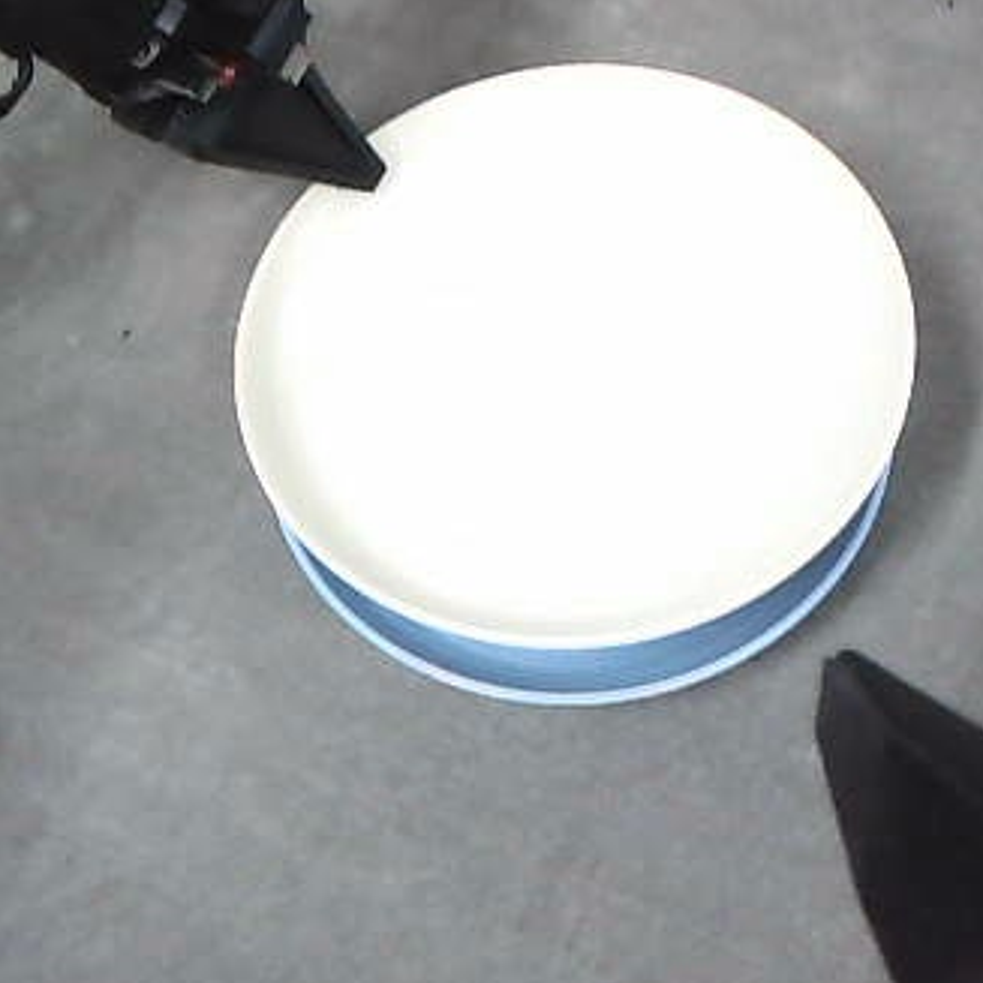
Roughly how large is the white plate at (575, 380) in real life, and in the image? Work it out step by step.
Actual size ≈ 20.6 cm
Opposite edges: (235, 356), (912, 356)
Apparent size = 912 - 235 = 677 px
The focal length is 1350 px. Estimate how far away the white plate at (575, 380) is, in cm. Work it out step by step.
Depth = focal length * actual size / apparent size = 1350 * 20.6 / 677 = 41.1 cm
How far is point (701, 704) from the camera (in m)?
0.401
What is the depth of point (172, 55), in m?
0.417
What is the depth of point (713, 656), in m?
0.389
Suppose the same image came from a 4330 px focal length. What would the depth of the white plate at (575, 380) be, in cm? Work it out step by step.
Depth = focal length * actual size / apparent size = 4330 * 20.6 / 677 = 131.8 cm
